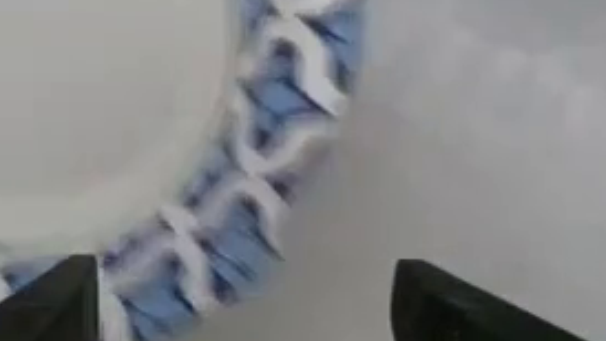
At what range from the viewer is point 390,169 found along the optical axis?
208 millimetres

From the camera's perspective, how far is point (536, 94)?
20.9cm

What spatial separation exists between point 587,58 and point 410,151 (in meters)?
0.053

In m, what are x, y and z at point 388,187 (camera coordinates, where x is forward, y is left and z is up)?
(0.209, -0.023, -0.005)

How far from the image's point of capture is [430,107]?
207 mm

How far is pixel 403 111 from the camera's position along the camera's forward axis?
0.677ft

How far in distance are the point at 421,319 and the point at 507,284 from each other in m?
0.127

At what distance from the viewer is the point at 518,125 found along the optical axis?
210 mm

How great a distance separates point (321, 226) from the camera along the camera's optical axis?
20.9 centimetres

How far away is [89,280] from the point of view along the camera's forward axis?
0.095 m

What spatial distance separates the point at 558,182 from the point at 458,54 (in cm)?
4.6

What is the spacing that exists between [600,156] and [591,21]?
37 millimetres

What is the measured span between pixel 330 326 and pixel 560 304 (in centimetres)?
6.5

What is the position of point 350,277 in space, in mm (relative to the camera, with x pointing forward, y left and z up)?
(213, -13, -31)

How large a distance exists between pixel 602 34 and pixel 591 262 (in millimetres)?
63

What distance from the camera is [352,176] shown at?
0.208 metres

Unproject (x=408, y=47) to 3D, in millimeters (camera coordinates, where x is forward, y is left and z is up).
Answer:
(203, -28, 34)

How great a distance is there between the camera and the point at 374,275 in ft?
0.696
